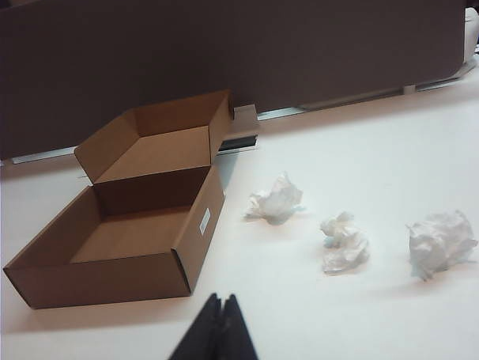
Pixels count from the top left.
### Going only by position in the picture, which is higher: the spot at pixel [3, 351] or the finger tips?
the finger tips

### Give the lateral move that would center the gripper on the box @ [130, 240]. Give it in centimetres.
left: 17.2 centimeters

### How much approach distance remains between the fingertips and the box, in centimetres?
30.7 centimeters

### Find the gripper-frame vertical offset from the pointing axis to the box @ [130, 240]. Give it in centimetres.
down: 26.3 centimeters

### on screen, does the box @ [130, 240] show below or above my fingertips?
above

